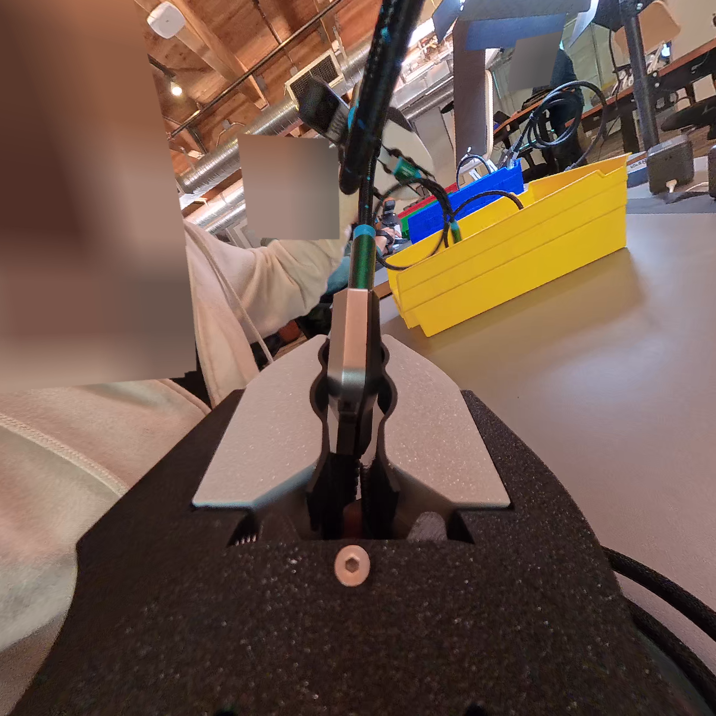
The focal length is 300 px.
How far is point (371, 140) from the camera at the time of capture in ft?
0.336

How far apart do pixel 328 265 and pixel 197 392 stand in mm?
295

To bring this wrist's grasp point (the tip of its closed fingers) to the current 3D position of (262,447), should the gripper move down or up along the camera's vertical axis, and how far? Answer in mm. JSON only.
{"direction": "down", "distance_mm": 31}

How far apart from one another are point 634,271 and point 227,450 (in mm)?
421

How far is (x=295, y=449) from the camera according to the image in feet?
0.246

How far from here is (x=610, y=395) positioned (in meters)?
0.201

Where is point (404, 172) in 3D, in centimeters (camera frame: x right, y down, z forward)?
(5.5, -21.8, 35.4)

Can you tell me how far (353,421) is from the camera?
104 millimetres

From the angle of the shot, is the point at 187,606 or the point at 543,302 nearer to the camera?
the point at 187,606

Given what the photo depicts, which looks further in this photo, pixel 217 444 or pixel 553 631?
pixel 217 444

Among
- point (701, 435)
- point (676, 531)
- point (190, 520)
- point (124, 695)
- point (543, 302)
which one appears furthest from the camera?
point (543, 302)

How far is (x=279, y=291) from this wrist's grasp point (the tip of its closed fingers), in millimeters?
383

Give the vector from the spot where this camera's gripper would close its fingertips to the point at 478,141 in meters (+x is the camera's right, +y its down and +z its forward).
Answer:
(0.403, -0.715, 0.857)

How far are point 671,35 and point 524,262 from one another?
272.6cm

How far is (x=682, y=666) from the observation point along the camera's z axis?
9.3 centimetres

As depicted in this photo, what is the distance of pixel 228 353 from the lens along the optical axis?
0.332 metres

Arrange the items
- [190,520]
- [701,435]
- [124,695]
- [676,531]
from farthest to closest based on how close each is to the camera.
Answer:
[701,435] > [676,531] > [190,520] > [124,695]

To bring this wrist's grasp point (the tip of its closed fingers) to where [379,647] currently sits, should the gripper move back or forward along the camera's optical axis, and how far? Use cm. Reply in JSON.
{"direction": "back", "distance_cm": 10.3}

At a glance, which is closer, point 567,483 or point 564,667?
point 564,667

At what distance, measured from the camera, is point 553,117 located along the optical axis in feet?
11.268

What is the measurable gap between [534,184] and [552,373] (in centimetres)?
41.9

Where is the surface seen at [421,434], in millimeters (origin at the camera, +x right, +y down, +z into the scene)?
(17, 20, 79)

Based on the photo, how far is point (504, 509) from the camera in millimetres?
63

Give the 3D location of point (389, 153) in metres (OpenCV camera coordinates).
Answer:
(0.040, -0.259, 0.380)

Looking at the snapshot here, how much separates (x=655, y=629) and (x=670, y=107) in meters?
4.437

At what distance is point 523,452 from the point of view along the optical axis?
0.247ft

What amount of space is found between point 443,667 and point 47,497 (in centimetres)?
25.5
